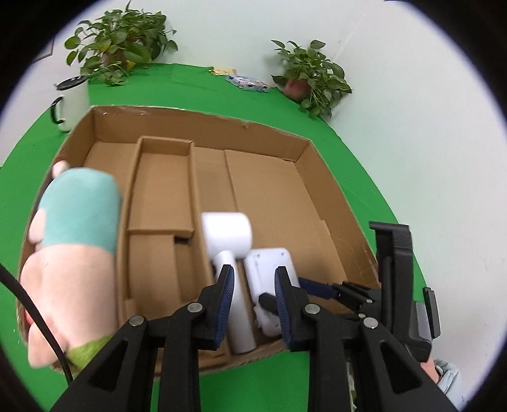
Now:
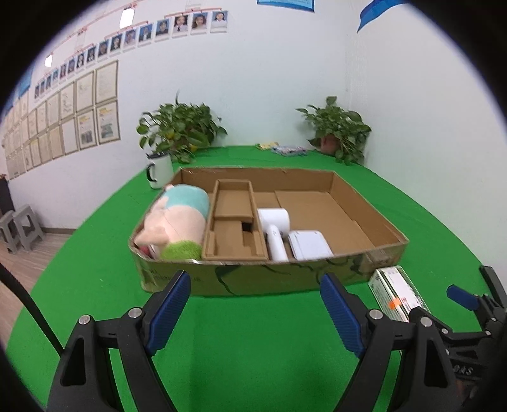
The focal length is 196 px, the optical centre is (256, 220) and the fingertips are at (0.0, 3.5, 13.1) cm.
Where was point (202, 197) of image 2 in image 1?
[105, 201]
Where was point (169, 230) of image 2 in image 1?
[60, 327]
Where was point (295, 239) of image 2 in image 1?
[255, 269]
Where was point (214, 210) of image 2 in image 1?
[128, 213]
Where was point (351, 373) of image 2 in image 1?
out of view
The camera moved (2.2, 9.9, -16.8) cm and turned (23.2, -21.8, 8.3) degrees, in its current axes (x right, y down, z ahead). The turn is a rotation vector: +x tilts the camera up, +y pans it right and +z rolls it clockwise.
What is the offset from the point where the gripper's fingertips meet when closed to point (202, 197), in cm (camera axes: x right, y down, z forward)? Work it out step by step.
Same point in image 1: (105, 201)
Lens distortion: significant, but it mostly cancels in the depth
With the camera's turn undone = (105, 201) rotated by (-23.2, 21.8, -8.3) degrees = (200, 294)
Disparity in y = 294 - 197 = 97 px
Pixels from centre = 294 - 220 = 74 px
Depth = (focal length * move down - pixels from centre * move ahead) / disparity = (196 * 9.9 - 74 * (-16.8)) / 97 = (1940.4 - (-1243.2)) / 97 = 3183.6 / 97 = 32.8 cm
Right of the camera ≈ -9.2 cm
Down from the camera ≈ -4.0 cm
From the fingertips = (right, down, depth) - fingertips = (-9.2, -4.0, 32.8) - (0.0, 3.5, 13.1) = (-9.2, -7.5, 19.7) cm
If I closed now, would that point be between the fingertips? no
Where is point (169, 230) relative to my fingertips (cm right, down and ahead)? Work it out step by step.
Same point in image 1: (60, 327)
Lens distortion: too large to triangulate
Depth ≈ 23.7 cm
Right of the camera ≈ -11.3 cm
Down from the camera ≈ 1.4 cm
From the fingertips = (right, down, depth) - fingertips = (-11.3, 1.4, 23.7) - (0.0, 3.5, 13.1) = (-11.3, -2.1, 10.6) cm
If I closed now, would that point be between the fingertips? no
